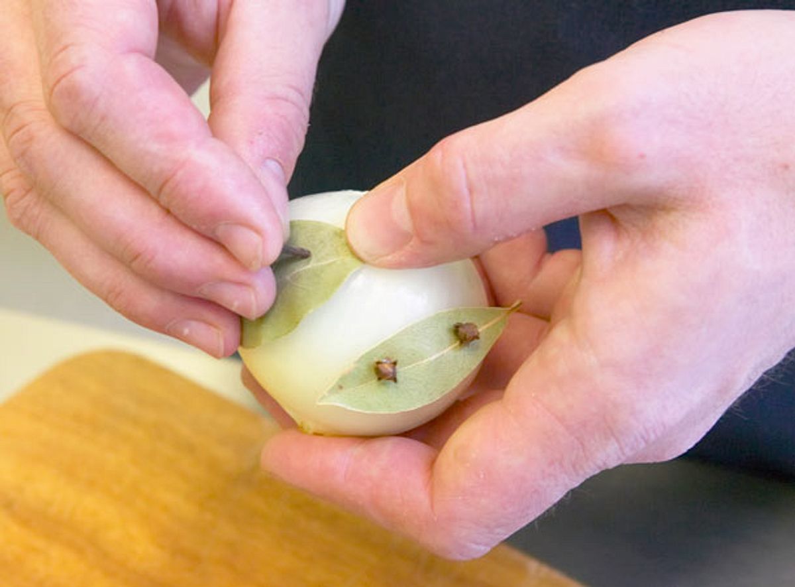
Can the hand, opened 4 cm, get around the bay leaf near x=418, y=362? yes
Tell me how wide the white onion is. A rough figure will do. 6 cm
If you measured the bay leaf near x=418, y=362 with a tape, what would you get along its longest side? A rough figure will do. 5 cm
